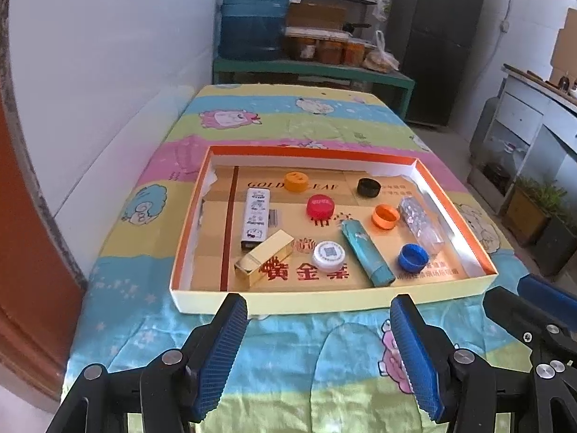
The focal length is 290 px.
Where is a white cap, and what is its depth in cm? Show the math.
Pixel: (328, 254)
Edges: (313, 253), (344, 260)
Apparent size = sqrt((344 - 313)**2 + (260 - 253)**2) = 32 px
Real size ~ 3.0 cm
Depth = focal length * real size / apparent size = 290 * 3.0 / 32 = 27.2 cm
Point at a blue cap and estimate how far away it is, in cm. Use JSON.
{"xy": [413, 256], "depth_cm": 29.1}
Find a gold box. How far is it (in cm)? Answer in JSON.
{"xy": [264, 260], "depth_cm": 24.4}
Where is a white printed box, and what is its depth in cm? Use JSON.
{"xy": [255, 219], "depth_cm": 28.3}
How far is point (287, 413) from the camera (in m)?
0.17
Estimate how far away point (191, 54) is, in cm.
56.3
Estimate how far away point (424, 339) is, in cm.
8.6
